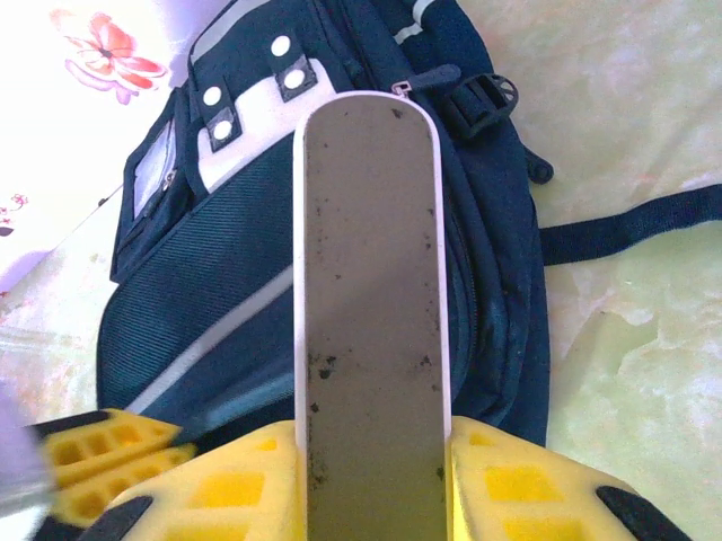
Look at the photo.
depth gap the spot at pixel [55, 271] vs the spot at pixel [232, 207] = 37.4 centimeters
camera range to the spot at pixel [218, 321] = 25.0 centimeters
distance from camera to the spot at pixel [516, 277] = 20.2 centimeters
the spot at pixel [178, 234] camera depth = 28.8 centimeters
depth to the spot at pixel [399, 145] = 8.5 centimeters
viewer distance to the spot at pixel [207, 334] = 25.1 centimeters
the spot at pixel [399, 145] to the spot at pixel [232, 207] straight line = 20.2 centimeters
